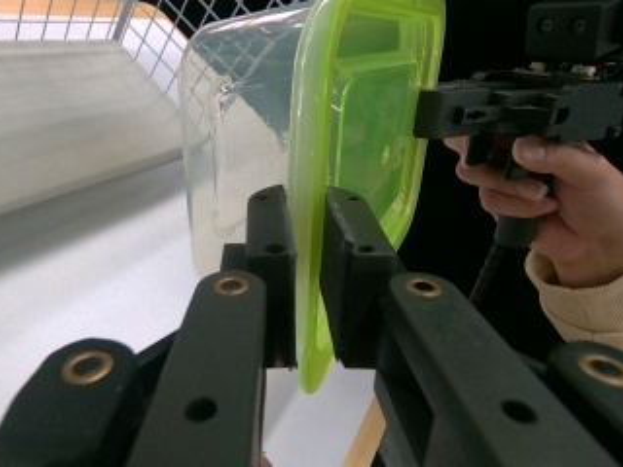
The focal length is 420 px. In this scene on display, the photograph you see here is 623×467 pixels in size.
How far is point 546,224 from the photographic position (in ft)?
0.960

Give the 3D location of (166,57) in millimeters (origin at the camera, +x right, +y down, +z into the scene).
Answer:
(-170, -206, 481)

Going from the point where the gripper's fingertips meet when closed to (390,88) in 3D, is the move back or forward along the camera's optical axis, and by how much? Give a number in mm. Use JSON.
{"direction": "forward", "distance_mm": 95}

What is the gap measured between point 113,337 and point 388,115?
22.0 centimetres

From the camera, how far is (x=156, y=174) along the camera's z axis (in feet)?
1.268

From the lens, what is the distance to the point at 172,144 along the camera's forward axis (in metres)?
0.404

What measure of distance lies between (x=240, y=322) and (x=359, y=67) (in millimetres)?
152

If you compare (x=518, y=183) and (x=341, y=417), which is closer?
(x=518, y=183)

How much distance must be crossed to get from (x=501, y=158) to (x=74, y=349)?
266 mm

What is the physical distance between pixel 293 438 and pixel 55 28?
43.7 cm

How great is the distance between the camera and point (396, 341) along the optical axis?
79mm

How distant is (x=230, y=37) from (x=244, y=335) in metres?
0.138

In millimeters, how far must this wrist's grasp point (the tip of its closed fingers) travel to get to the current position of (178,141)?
341

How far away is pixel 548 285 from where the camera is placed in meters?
0.334

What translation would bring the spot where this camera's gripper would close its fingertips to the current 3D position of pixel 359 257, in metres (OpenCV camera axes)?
(0.014, 0.009, -0.024)

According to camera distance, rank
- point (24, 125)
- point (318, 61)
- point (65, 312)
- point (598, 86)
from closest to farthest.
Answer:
point (318, 61), point (598, 86), point (65, 312), point (24, 125)

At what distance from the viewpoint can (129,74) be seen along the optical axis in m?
0.423

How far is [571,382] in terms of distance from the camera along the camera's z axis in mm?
61

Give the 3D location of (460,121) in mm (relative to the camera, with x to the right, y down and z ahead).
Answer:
(75, -57, 223)

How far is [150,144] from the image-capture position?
1.264 ft

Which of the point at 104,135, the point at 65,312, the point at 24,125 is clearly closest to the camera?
the point at 65,312

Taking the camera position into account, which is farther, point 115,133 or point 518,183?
point 115,133

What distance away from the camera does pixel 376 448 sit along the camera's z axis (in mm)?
361

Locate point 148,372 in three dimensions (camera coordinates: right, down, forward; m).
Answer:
(-0.026, 0.022, 0.066)

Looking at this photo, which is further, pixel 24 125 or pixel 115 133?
pixel 115 133

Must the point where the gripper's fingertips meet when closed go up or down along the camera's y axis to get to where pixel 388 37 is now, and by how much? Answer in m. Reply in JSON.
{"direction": "up", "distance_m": 0.082}
